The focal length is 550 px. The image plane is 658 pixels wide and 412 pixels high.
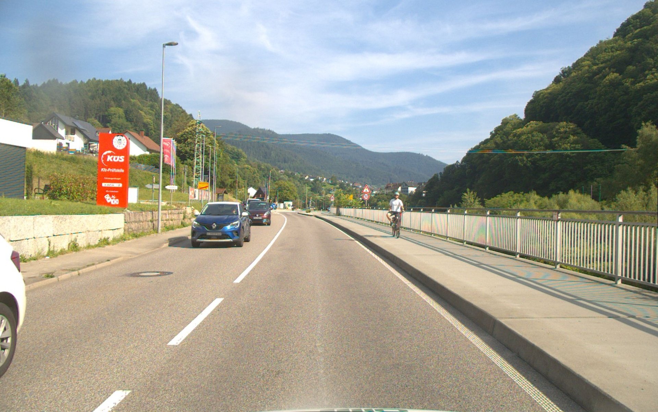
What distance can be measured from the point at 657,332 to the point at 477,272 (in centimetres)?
523

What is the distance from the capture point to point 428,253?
15335mm

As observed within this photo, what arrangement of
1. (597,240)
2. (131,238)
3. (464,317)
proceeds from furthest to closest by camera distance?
(131,238), (597,240), (464,317)

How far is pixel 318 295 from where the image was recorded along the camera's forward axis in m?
9.44

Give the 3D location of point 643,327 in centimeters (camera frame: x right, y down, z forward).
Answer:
(340, 130, 609)

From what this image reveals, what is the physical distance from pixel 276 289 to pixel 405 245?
8.85 meters

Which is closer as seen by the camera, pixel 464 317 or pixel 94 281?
pixel 464 317

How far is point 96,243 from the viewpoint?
17.9 meters

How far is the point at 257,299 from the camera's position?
8813 mm

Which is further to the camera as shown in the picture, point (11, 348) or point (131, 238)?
point (131, 238)

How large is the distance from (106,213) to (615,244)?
665 inches

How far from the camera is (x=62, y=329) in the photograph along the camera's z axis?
22.0ft

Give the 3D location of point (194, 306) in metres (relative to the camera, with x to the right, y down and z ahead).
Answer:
(-2.10, 1.48, 8.33)

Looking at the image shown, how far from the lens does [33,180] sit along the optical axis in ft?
83.7

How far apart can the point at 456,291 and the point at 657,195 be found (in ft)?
131

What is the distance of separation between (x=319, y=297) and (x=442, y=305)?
2.02 meters

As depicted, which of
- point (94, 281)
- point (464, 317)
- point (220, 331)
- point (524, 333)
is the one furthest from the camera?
point (94, 281)

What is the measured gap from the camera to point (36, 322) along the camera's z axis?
5.44 m

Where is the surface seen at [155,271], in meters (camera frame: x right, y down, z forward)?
(-4.08, 1.50, 12.61)

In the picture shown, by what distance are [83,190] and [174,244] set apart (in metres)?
9.90

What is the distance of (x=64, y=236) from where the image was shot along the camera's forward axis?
15.4 metres

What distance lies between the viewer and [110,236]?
1933 cm

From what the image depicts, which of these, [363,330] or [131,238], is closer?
[363,330]
